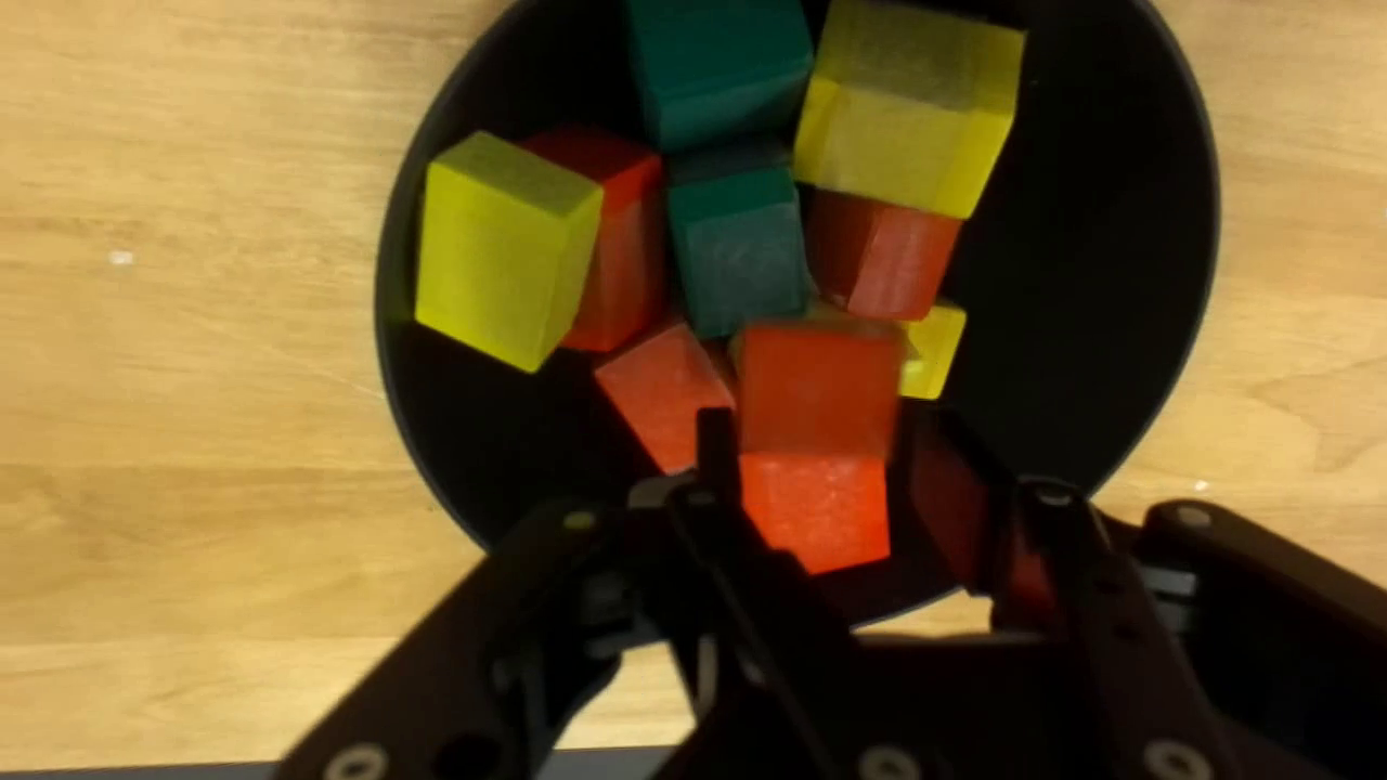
> How much distance separates the camera from the bowl near 1080,272? Tell me briefly.
190 millimeters, roughly.
> What's the minimum gripper opening that fits around the yellow block near 513,209? Tell me briefly.
Around 32 millimeters, I'd say.
> Compute the depth of the teal block near 720,50 in camera coordinates. Tell me briefly.
152 millimeters or so.
